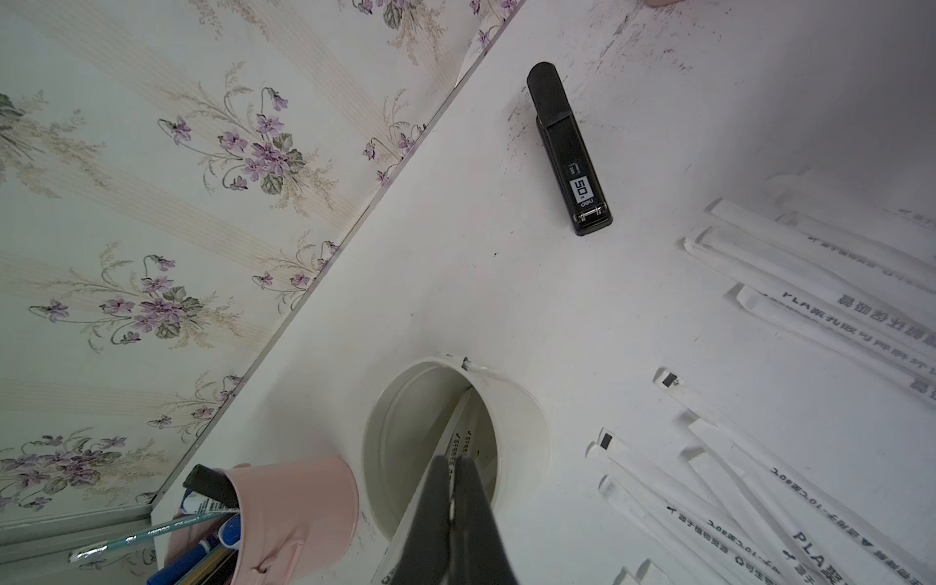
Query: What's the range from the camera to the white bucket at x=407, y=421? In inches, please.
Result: 9.0 inches.
